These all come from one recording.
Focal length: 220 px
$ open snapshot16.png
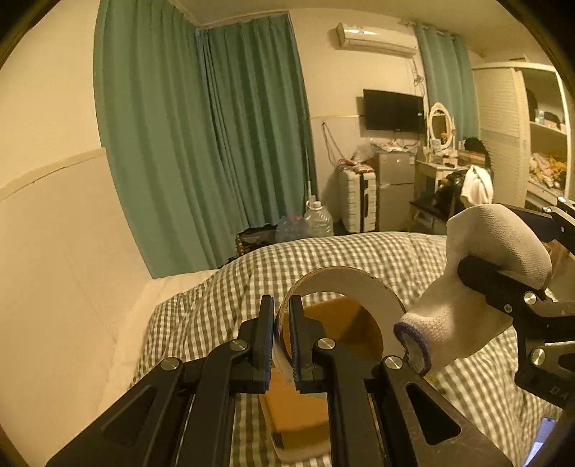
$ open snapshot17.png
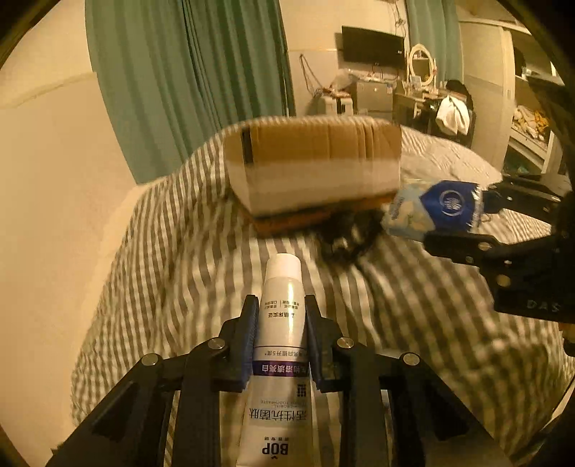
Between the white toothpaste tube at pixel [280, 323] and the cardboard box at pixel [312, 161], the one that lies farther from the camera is the cardboard box.
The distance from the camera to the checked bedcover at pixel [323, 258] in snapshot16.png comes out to 488 millimeters.
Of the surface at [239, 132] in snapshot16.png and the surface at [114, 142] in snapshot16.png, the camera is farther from the surface at [239, 132] in snapshot16.png.
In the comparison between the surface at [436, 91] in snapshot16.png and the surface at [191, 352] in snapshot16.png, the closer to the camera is the surface at [191, 352] in snapshot16.png.
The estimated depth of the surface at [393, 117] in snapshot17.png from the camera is 1761 millimeters.
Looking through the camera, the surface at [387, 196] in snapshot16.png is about 1805 millimeters away.
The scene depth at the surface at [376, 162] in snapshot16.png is 1739 millimeters.
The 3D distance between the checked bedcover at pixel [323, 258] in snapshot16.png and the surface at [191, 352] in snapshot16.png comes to 345 millimeters.
